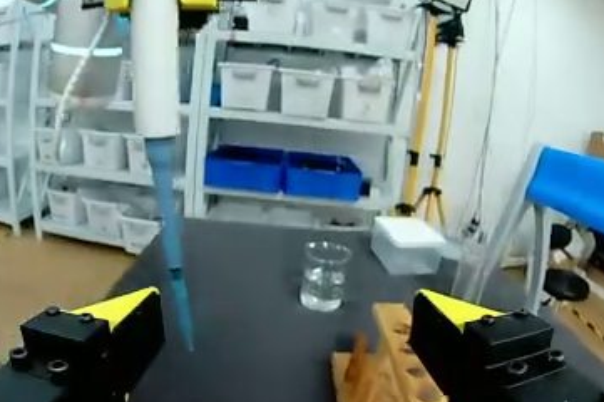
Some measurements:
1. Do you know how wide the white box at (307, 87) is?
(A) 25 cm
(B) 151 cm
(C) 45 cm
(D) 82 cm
(A) 25 cm
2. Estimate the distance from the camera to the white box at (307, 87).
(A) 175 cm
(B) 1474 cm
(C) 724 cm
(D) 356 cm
(A) 175 cm
